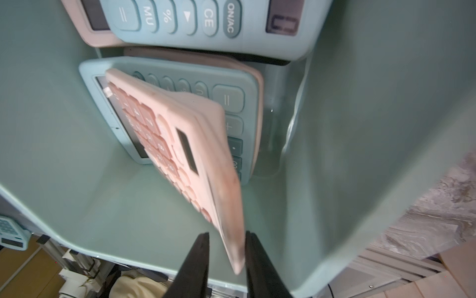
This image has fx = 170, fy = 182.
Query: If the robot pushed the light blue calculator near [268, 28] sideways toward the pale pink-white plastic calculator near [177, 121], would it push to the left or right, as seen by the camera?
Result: Left.
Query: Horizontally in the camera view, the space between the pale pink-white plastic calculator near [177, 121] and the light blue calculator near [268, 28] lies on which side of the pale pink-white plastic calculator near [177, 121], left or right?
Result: Right.
